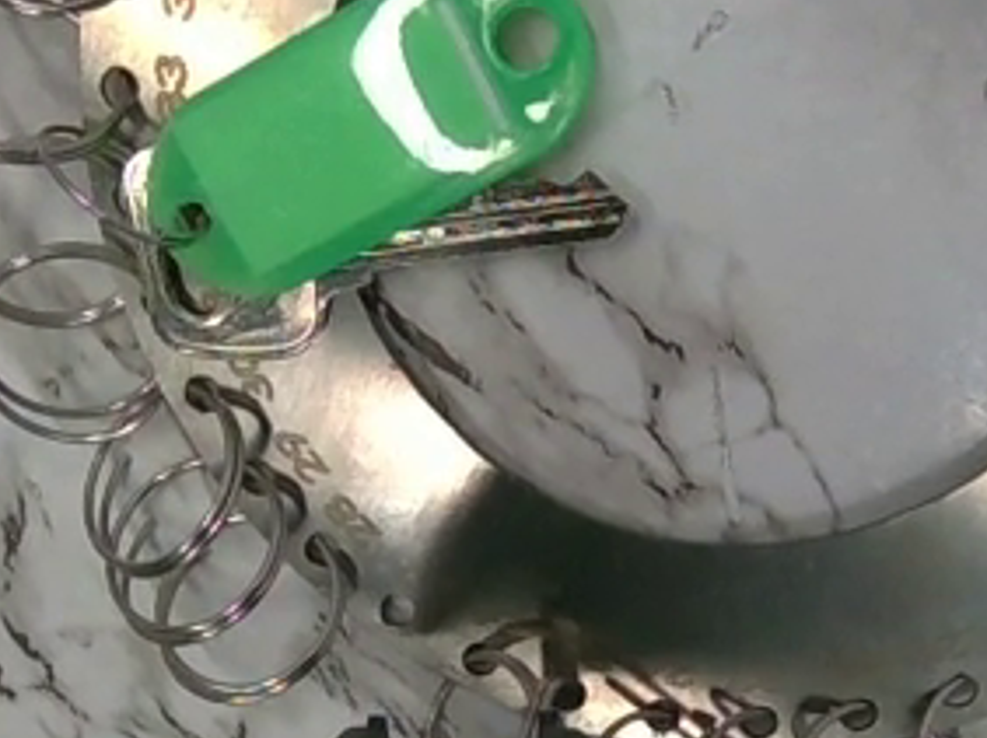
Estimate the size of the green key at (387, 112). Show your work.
True size ≈ 4.9 cm
Opposite edges: (162, 231), (584, 10)
Size in pixels = √((584 − 162)² + (231 − 10)²) = 476 px
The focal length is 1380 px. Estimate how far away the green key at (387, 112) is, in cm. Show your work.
Depth = focal length × true size / size in pixels = 1380 × 4.9 / 476 = 14.2 cm
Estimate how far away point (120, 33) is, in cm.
14.4
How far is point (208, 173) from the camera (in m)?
0.141
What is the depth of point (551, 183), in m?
0.145
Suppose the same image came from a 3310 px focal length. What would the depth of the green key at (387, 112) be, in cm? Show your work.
Depth = focal length × true size / size in pixels = 3310 × 4.9 / 476 = 34.1 cm
